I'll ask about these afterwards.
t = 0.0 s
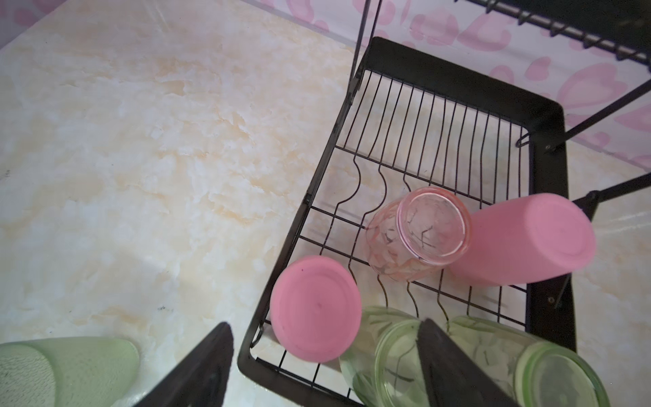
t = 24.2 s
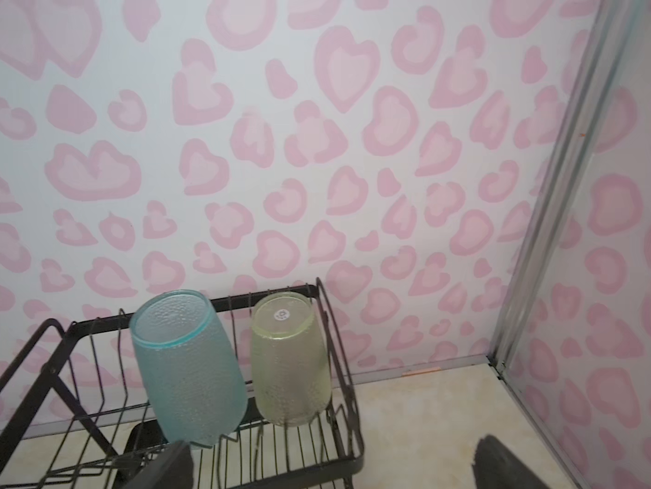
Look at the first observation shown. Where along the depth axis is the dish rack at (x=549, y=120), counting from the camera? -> The depth is 32.4 centimeters.
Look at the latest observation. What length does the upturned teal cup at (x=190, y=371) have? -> I make the upturned teal cup at (x=190, y=371) about 12.7 centimeters.
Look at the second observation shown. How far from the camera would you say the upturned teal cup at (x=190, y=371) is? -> About 22.9 centimeters from the camera.
